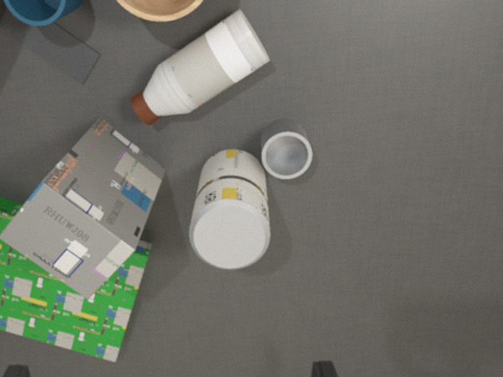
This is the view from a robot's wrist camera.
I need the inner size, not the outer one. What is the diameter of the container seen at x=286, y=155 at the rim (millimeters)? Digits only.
39
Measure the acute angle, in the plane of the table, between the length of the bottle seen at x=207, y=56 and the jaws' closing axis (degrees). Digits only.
33
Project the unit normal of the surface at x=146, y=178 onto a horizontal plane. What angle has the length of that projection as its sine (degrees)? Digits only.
90
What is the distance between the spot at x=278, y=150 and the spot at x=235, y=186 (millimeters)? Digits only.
99
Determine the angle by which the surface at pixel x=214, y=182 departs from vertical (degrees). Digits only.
0
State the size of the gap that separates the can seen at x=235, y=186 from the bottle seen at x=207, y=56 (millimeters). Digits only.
53
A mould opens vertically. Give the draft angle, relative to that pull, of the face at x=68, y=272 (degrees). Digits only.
90
